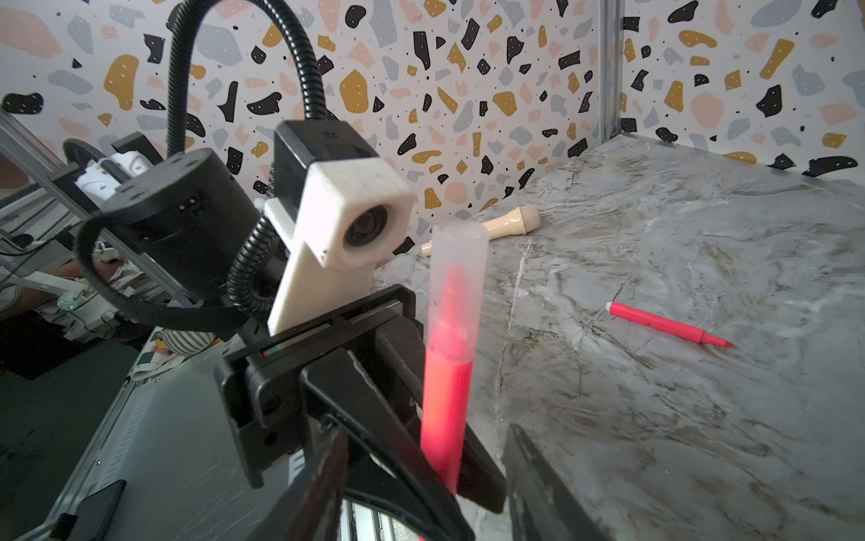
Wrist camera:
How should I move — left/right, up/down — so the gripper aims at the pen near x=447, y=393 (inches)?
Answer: Move 0.2 inches right and 0.6 inches up to align with the pen near x=447, y=393.
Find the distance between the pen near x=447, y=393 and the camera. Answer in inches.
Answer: About 3.6 inches.
